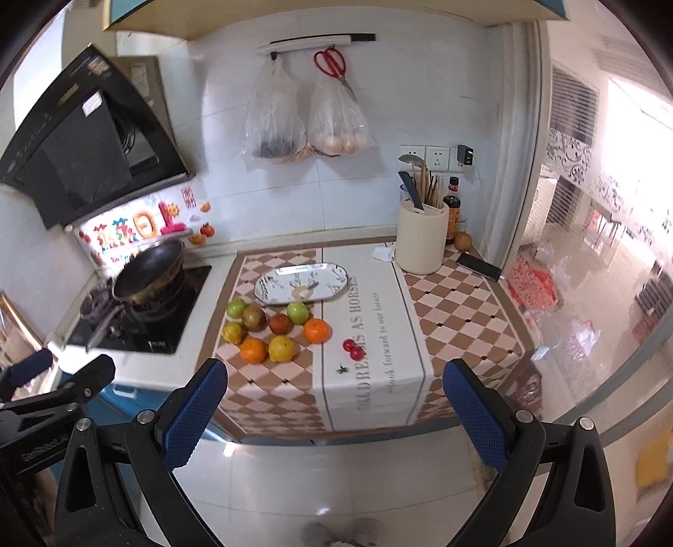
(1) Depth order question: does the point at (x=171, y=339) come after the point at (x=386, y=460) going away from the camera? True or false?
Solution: false
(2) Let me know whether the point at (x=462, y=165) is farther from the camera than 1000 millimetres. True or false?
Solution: false
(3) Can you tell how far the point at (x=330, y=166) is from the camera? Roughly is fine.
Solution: 760 millimetres
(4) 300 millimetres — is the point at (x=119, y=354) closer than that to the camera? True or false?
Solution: false
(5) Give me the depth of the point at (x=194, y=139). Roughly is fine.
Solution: 642 millimetres
